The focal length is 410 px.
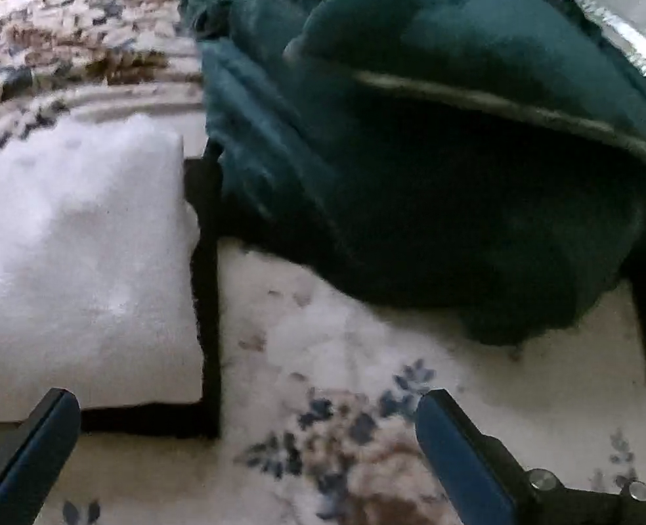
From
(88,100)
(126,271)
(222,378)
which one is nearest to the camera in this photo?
(126,271)

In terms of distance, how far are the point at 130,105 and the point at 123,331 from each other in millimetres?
396

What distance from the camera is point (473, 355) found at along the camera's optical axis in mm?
424

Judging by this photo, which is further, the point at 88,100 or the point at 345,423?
the point at 88,100

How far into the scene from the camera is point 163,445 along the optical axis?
0.29m

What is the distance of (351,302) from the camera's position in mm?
419

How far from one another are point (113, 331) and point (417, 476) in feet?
0.95

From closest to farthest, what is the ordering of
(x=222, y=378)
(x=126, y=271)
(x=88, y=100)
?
(x=126, y=271)
(x=222, y=378)
(x=88, y=100)

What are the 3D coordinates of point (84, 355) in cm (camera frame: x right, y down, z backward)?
(-14.3, 5.7, -21.0)

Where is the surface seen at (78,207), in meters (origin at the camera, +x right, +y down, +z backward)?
(-0.164, -0.039, -0.236)

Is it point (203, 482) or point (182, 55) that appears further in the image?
point (182, 55)

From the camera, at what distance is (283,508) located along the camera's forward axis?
28.4 centimetres

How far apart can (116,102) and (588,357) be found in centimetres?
76.5

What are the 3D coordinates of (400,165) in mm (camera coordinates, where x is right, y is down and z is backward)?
(76, -92, -375)

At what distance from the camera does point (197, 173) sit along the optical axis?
0.41m

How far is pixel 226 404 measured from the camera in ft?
1.06

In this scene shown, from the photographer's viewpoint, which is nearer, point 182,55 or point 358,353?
point 358,353

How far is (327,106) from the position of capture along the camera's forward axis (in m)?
0.40

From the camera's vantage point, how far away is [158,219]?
9.75 inches

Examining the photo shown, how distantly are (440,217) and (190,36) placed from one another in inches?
21.79

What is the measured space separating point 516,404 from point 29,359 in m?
0.47

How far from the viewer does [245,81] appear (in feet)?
1.59

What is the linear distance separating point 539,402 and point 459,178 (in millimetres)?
285
